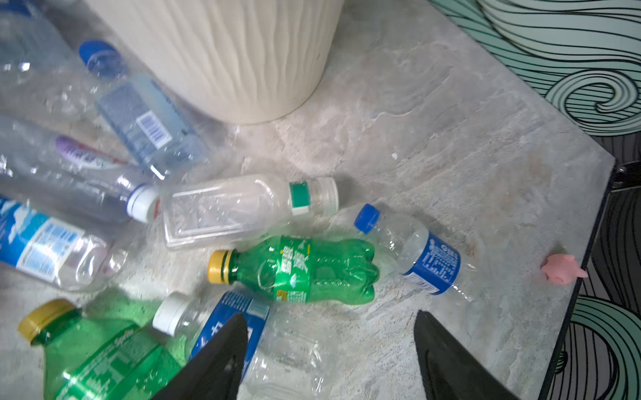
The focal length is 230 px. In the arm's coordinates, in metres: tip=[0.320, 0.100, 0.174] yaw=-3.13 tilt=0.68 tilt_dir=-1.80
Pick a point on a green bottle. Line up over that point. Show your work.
Green bottle: pixel (301, 270)
Going straight down, the gripper lands at: (302, 280)
Gap right in the image ≈ -0.001 m
Gap up in the image ≈ 0.008 m
Image right, in the arm's axes = (cos(yaw), sin(yaw)) = (cos(-3.13), sin(-3.13)) = (-1.000, -0.012)
Image up, in the arm's axes = (-sin(yaw), cos(yaw)) = (0.012, -1.000)
Move = gap right · image right + gap up · image up = -0.001 · (-1.000, -0.012) + 0.008 · (0.012, -1.000) = (0.001, -0.008) m
Target = tip + move = (0.320, 0.100) + (0.001, -0.008) = (0.321, 0.092) m
Distance to move = √(0.001² + (-0.008)²) = 0.008 m
Lined up already (within 0.02 m)? 0.008 < 0.02, so yes
